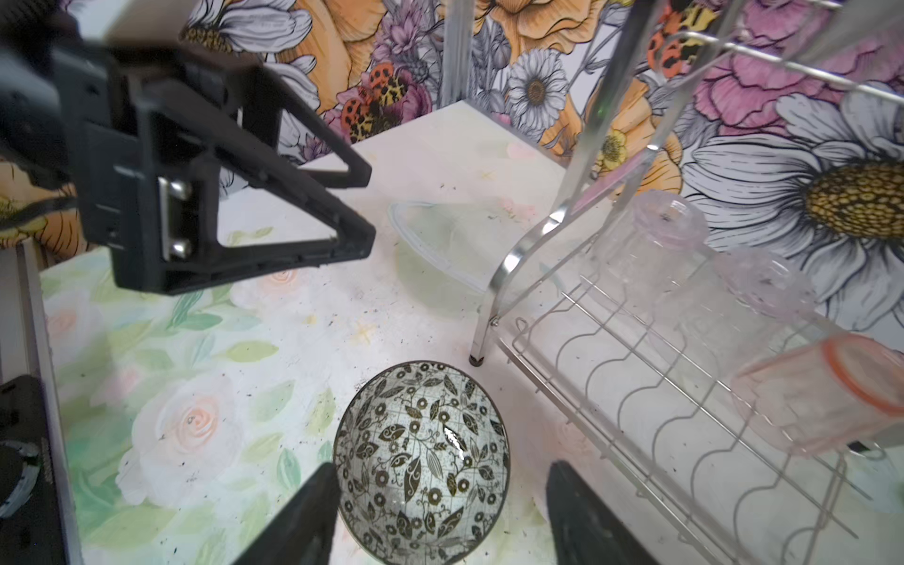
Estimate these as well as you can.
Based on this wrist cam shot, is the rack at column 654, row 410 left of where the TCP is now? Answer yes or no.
no
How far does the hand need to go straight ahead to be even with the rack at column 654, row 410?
About 18.2 cm.
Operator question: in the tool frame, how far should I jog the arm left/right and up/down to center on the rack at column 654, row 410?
Right 22.4 cm, then down 15.8 cm.
